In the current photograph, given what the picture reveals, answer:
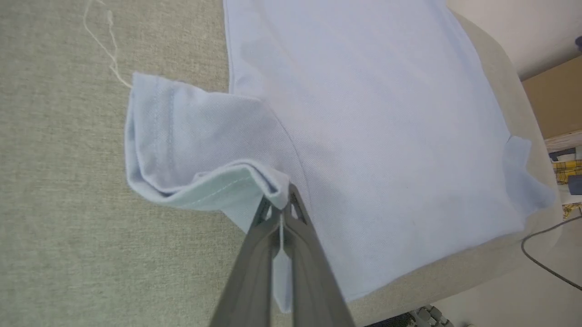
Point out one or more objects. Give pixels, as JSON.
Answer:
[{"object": "cable", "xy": [536, 262]}]

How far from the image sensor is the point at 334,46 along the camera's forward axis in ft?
0.68

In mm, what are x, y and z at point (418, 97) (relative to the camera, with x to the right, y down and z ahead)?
(141, -67, 244)

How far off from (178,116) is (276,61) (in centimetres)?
8.6

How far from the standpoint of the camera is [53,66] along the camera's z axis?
0.12 metres

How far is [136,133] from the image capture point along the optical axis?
12.0cm

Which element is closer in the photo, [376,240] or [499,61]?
[376,240]

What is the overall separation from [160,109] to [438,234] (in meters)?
0.25

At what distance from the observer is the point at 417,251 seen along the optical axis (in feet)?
0.64

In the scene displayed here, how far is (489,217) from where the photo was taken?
0.825 feet

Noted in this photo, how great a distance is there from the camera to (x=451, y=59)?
0.989ft

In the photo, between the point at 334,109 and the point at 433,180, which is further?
the point at 433,180

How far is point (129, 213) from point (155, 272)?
3.8 centimetres

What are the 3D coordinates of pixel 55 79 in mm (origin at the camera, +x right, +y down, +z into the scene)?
(-132, -45, 121)

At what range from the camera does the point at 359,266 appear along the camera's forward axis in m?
0.17

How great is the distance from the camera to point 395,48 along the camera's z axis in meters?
0.25

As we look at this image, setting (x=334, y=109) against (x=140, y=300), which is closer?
(x=140, y=300)

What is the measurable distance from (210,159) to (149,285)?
8.0cm
